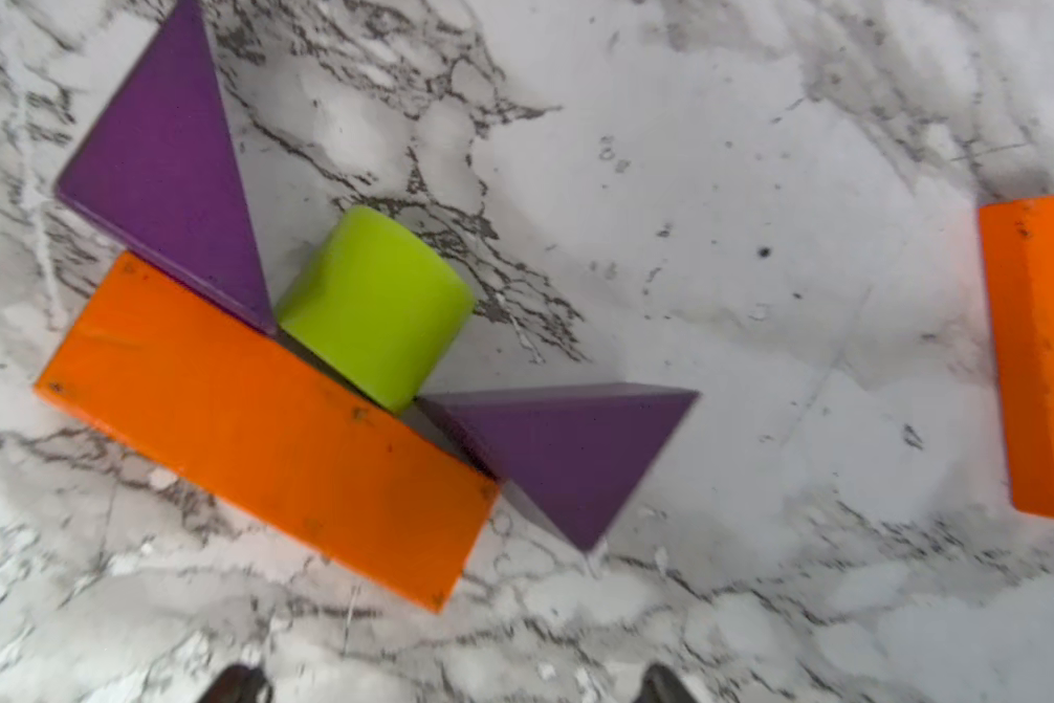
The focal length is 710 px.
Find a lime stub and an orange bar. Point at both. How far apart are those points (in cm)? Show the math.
Lime stub: at (374, 306), depth ≈ 14.3 cm
Orange bar: at (264, 430), depth ≈ 13.8 cm
Offset in the image plane ≈ 3.1 cm
Depth offset = 14.3 - 13.8 = 0.5 cm
Distance = sqrt(offset in the image plane^2 + depth offset^2) = sqrt(3.1^2 + 0.5^2) = 3.1 cm
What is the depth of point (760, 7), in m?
0.195
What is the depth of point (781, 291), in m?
0.194
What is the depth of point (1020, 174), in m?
0.225
